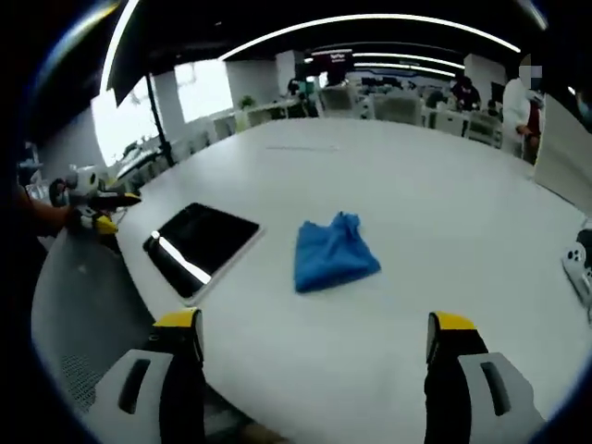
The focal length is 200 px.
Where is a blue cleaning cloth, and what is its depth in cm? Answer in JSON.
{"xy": [334, 256], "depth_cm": 21.4}
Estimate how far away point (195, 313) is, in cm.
9.0
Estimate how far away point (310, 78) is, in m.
3.180
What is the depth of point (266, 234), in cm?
28.4
